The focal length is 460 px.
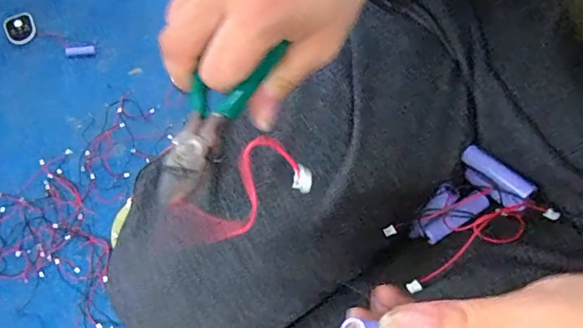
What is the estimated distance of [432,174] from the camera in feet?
1.055

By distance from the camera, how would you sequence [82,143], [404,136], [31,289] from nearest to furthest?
[404,136] < [31,289] < [82,143]

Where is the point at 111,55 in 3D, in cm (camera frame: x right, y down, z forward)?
(-32.1, -19.3, 79.3)

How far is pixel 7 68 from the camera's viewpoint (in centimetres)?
76.0

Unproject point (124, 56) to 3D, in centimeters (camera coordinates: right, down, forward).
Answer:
(-29.9, -19.3, 80.0)

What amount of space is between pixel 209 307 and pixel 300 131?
114 mm

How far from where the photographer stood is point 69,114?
745 mm

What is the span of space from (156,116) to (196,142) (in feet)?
1.964

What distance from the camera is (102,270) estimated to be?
0.676 m

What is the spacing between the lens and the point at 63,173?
28.24 inches

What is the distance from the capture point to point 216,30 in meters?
0.201

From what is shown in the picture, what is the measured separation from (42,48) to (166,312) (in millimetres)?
708

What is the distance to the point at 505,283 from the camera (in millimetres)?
279

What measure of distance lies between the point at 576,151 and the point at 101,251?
61.8 cm

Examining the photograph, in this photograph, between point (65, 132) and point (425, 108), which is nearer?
point (425, 108)

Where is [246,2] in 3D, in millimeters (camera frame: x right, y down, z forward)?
(-19, -67, 189)

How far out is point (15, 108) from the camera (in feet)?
2.427

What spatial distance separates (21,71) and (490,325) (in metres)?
0.833

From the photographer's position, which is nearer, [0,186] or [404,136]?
[404,136]

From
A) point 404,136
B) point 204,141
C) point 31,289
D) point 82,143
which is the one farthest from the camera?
point 82,143

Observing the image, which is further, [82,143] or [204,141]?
[82,143]

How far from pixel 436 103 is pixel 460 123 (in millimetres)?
25

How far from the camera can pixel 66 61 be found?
77.4 cm
